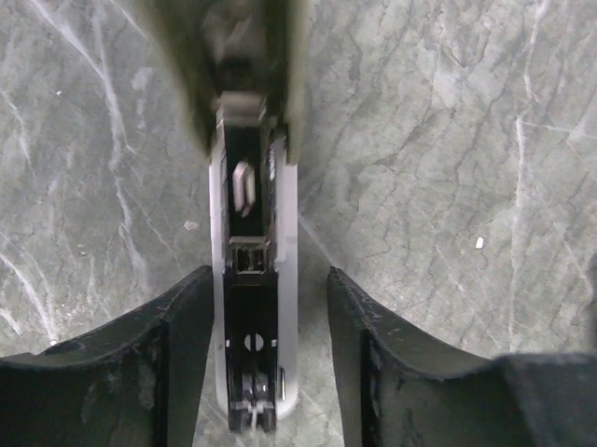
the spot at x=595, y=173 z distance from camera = 5.8 in.
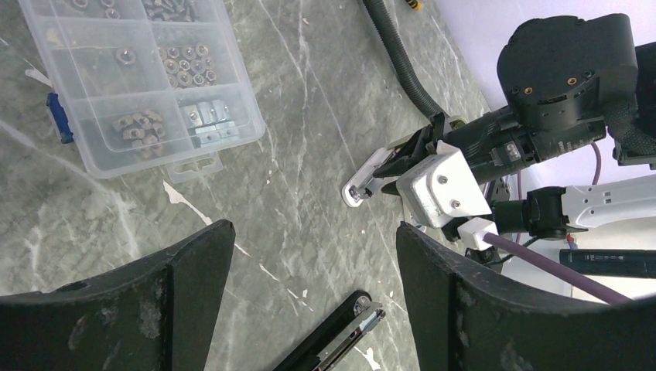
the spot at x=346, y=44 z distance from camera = 17.5 in.
